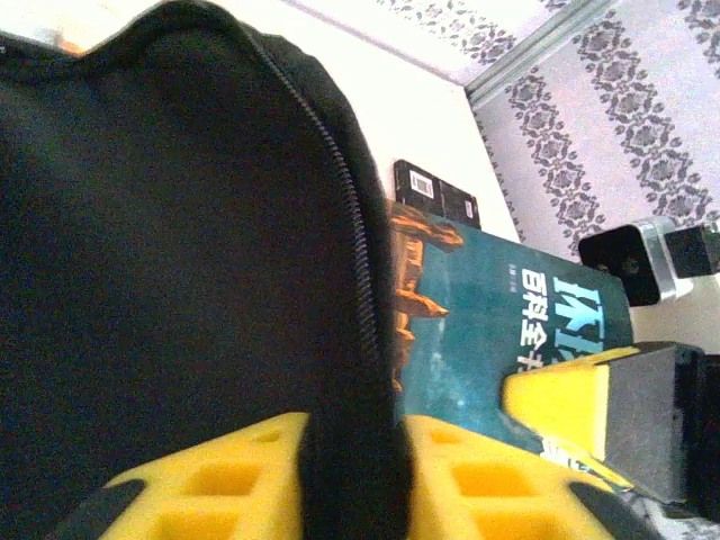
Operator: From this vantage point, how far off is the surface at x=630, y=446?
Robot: 166 mm
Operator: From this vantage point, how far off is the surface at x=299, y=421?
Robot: 86 mm
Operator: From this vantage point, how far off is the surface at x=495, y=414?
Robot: 182 mm
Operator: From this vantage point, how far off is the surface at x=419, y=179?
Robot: 568 mm
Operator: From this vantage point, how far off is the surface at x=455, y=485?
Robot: 64 mm
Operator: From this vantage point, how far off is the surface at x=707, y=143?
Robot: 606 mm
